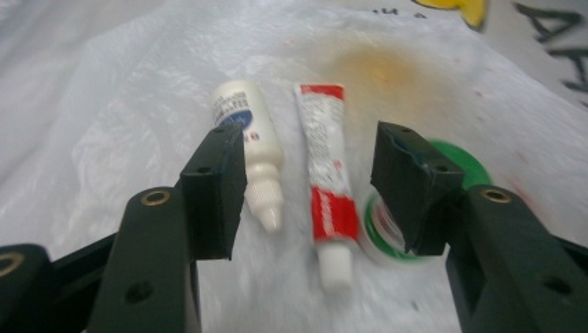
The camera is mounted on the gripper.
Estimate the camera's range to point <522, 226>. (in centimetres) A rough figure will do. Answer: 7 cm
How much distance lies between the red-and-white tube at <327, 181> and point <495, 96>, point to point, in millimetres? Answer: 168 mm
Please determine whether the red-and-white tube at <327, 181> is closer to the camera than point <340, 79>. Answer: yes
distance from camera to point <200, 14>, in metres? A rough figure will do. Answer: 0.23 m
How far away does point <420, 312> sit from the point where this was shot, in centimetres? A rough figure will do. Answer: 14 cm
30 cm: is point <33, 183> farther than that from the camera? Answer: no
